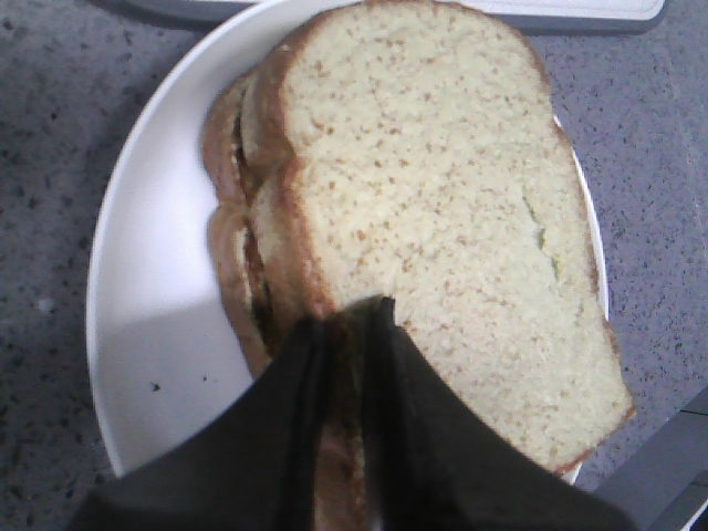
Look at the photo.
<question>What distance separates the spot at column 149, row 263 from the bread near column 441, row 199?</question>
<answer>3.0 inches</answer>
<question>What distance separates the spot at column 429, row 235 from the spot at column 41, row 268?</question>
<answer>3.6 inches</answer>
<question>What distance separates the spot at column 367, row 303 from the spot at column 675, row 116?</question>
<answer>10.5 inches</answer>
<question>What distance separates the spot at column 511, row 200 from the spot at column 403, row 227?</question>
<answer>1.6 inches</answer>
